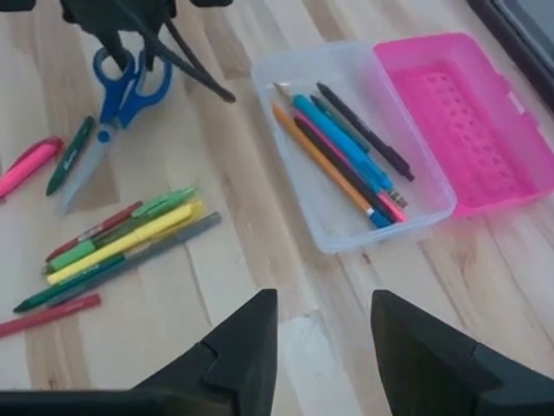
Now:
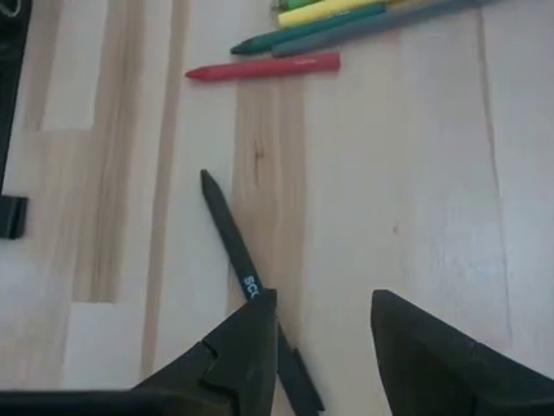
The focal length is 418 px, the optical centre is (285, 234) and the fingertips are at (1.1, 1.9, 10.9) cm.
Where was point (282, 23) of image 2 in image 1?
[52, 282]
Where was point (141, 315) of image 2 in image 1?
out of view
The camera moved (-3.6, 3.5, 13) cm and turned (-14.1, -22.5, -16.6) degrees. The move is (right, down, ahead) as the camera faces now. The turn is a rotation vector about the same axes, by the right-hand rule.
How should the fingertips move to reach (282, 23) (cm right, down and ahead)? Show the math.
Match in image 1: (52, 282)
Lens distortion: small
With the camera's turn undone = (52, 282) rotated by (14.1, 22.5, 16.6) degrees = (244, 140)
Parallax in y = 140 - 23 = 117 px
Pixels from centre = 140 - 234 = -94 px
Depth = (focal length × move down - pixels from centre × move ahead) / parallax = (418 × 3.5 - (-94) × 13) / 117 = (1463 - (-1222)) / 117 = 2685 / 117 = 22.9 cm
Right of the camera = (x - centre x) × depth / focal length = (282 - 285) × 22.9 / 418 = -0.2 cm
Down from the camera = (y - centre y) × depth / focal length = (23 - 234) × 22.9 / 418 = -11.6 cm
From the fingertips = (right, down, depth) - fingertips = (-0.2, -11.6, 22.9) - (1.1, 1.9, 10.9) = (-1.3, -13.5, 12.0) cm
If I closed now, would that point be between the fingertips? no
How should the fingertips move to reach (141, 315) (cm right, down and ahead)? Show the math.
Match in image 1: out of view, so can't triangulate
Depth ≈ 21.6 cm
Right of the camera = (x - centre x) × depth / focal length = (141 - 285) × 21.6 / 418 = -7.4 cm
Down from the camera = (y - centre y) × depth / focal length = (315 - 234) × 21.6 / 418 = 4.2 cm
From the fingertips = (right, down, depth) - fingertips = (-7.4, 4.2, 21.6) - (1.1, 1.9, 10.9) = (-8.5, 2.3, 10.7) cm
If I closed now, would that point be between the fingertips? no
